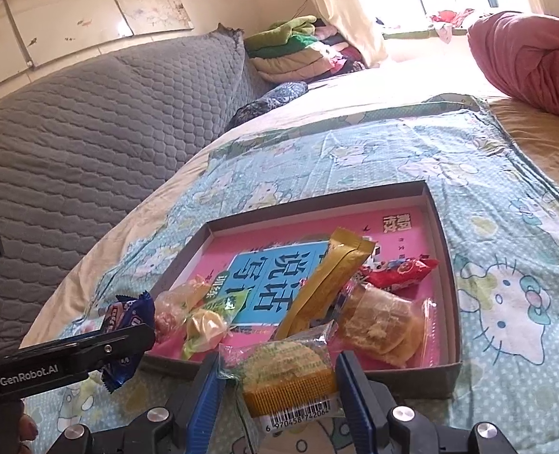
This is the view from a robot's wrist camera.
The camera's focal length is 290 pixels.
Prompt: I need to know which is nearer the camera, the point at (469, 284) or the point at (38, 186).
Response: point at (469, 284)

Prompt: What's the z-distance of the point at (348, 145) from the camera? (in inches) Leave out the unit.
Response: 21.0

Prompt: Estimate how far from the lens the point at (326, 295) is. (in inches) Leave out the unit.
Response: 7.6

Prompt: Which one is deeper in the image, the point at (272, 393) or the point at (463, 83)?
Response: point at (463, 83)

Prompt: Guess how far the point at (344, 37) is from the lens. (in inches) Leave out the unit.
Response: 79.0

